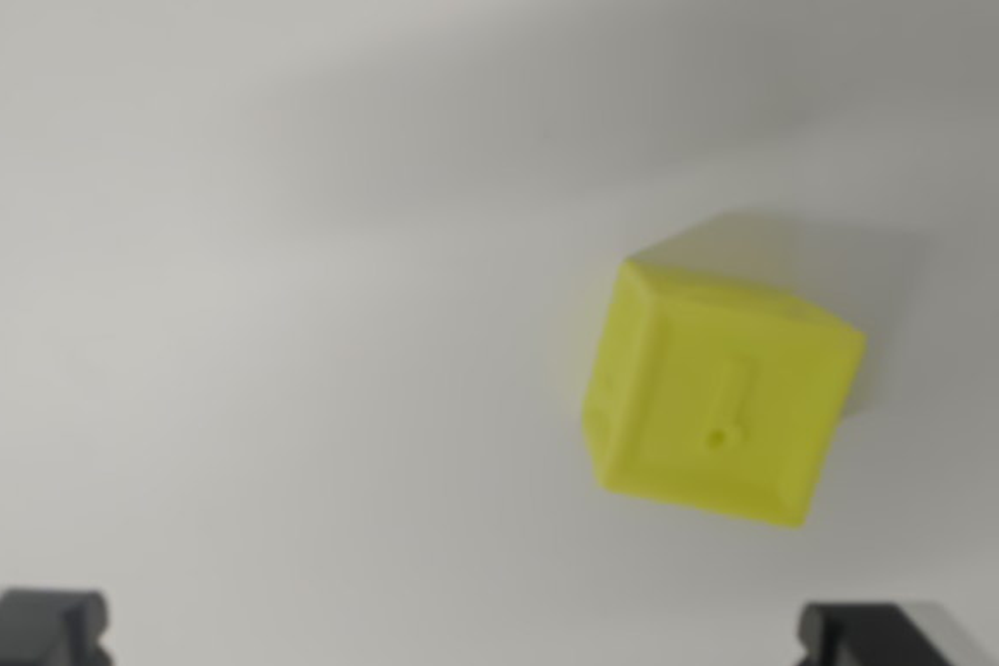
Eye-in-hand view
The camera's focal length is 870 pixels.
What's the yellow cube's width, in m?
0.066 m wide.
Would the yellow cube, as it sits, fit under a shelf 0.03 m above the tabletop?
no
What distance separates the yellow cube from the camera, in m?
It's roughly 0.217 m from the lens.
